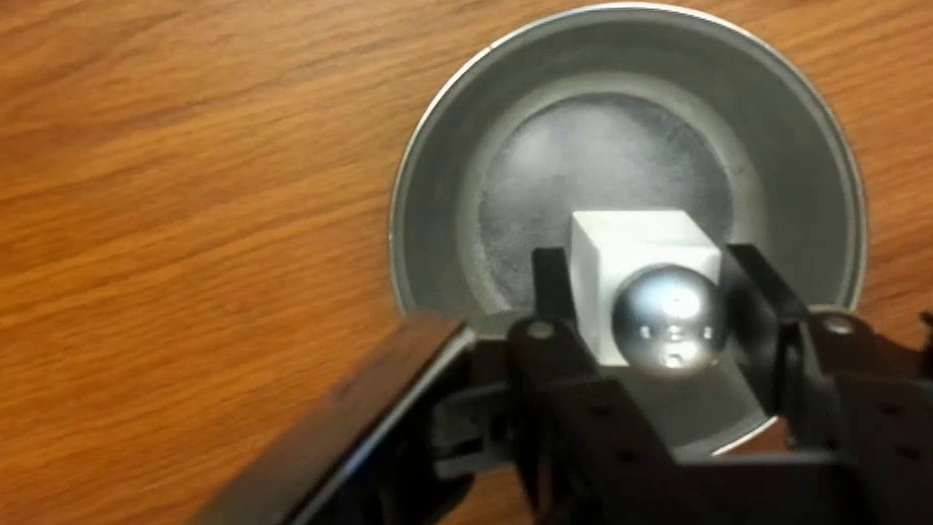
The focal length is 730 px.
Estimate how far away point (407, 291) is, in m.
0.183
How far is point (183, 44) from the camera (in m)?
0.225
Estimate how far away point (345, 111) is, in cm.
22.7
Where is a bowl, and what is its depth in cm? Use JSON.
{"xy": [428, 256], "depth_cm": 19.5}
